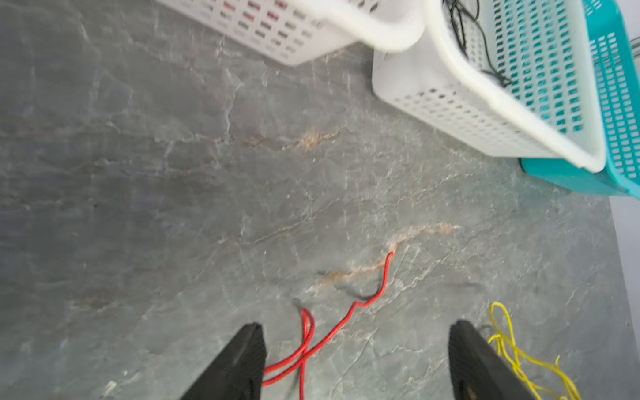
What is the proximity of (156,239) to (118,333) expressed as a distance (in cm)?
4.5

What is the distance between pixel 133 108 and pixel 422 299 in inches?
10.03

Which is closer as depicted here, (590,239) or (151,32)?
(151,32)

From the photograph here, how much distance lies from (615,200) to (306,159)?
2.376ft

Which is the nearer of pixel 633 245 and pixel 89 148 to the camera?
pixel 89 148

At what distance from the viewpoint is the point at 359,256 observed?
9.50 inches

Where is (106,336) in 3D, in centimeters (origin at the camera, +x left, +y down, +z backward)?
(10.3, 6.1, -16.5)

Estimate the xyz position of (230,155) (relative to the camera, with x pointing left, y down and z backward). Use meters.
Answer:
(0.058, -0.029, -0.203)

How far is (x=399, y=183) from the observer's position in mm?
273

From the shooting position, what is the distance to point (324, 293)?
8.79 inches

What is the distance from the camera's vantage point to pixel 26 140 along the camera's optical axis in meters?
0.159

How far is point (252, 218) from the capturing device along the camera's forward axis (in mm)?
205

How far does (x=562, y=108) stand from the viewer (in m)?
0.295

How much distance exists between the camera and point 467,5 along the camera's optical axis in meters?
0.360

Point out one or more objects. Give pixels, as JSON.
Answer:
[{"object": "loose red cable", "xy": [385, 277]}]

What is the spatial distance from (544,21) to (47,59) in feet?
1.535

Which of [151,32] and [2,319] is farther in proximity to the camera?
[151,32]

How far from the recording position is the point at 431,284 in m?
0.275
